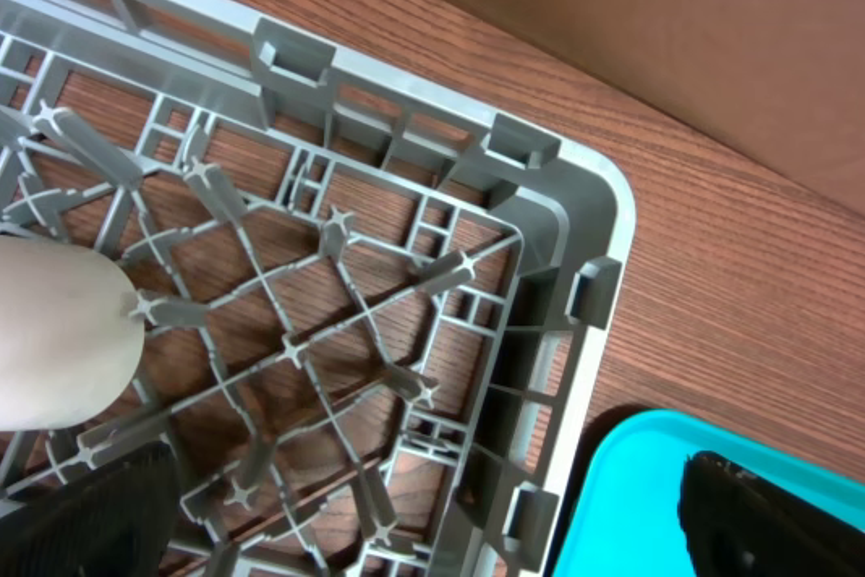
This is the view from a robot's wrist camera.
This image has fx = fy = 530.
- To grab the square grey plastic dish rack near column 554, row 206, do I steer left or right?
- right
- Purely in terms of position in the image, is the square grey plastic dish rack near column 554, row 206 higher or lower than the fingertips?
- higher
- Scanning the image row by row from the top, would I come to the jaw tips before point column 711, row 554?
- yes
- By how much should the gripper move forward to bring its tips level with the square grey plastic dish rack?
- approximately 17.4 centimeters
